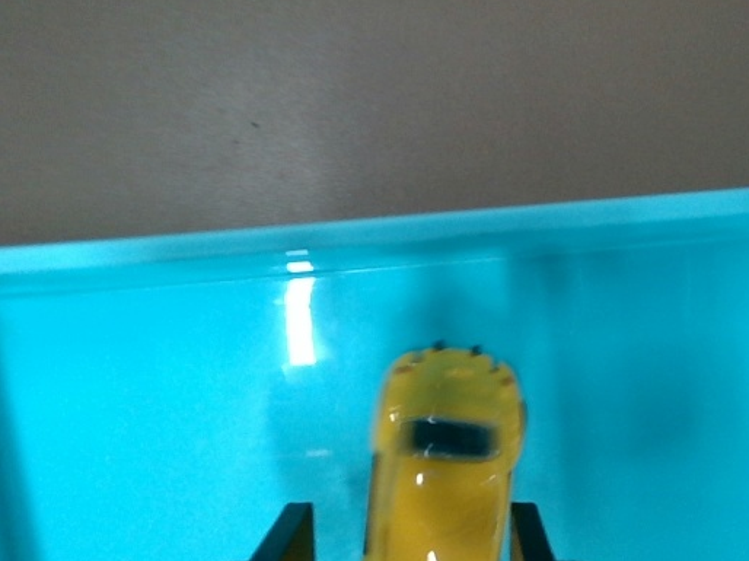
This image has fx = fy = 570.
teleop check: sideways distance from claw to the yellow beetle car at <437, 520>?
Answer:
right: 8 millimetres
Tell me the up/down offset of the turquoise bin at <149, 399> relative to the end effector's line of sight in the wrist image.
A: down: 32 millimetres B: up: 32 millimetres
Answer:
B: up: 32 millimetres
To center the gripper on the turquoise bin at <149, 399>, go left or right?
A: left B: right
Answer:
A: left
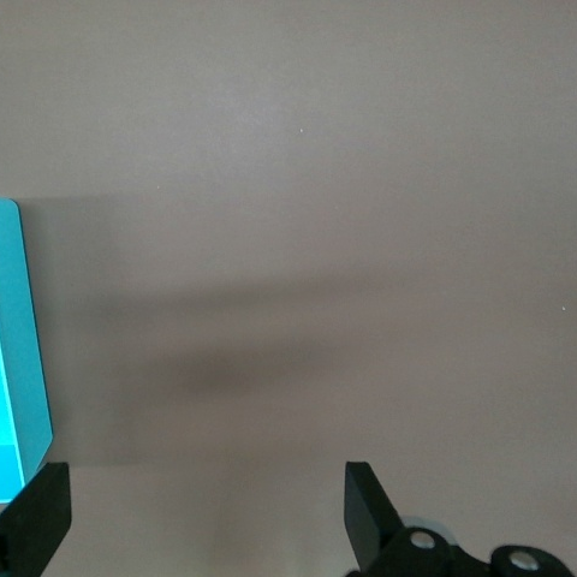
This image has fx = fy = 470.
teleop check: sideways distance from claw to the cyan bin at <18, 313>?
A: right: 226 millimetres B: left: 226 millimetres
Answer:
B: left: 226 millimetres
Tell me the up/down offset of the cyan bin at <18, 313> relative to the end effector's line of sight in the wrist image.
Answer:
up: 12 millimetres
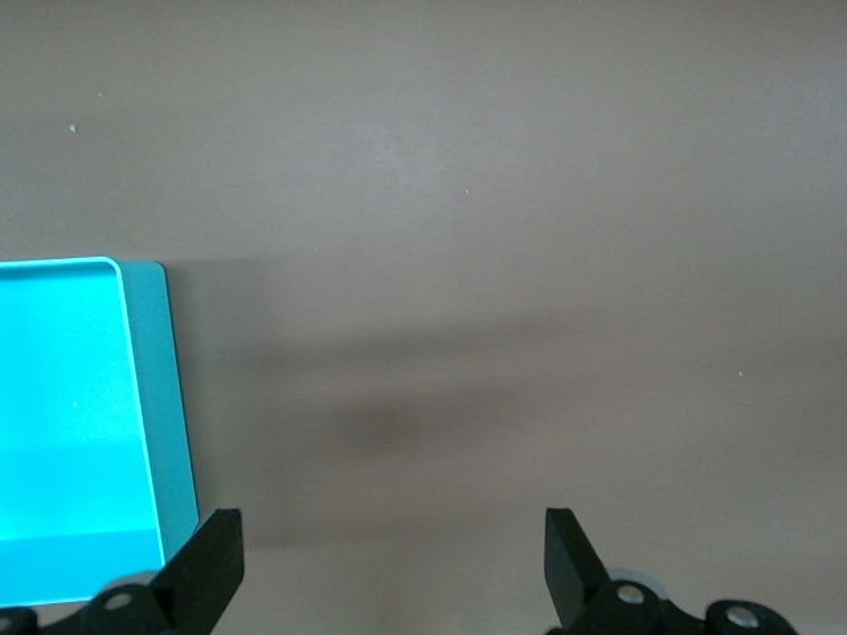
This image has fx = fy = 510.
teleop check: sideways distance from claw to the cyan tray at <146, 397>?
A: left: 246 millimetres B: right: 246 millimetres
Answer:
A: left: 246 millimetres
